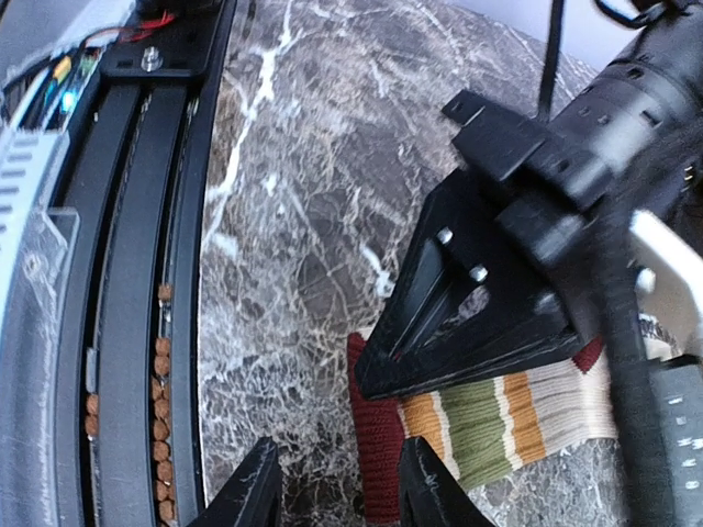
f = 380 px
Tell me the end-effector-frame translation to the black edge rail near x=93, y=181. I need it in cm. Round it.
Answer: left 12, up 6, forward 9
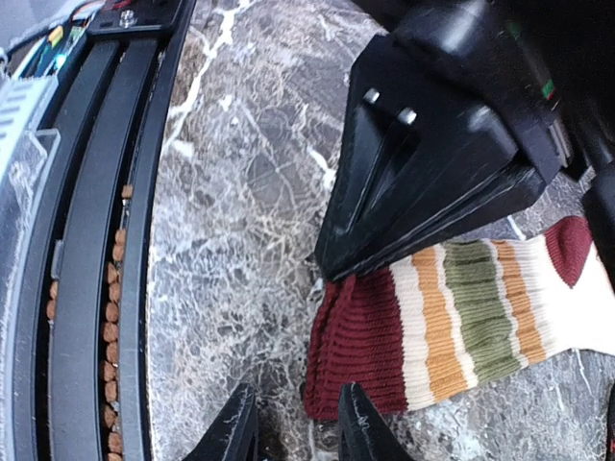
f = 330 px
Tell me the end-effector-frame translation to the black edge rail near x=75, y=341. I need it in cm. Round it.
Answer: left 9, up 0, forward 1
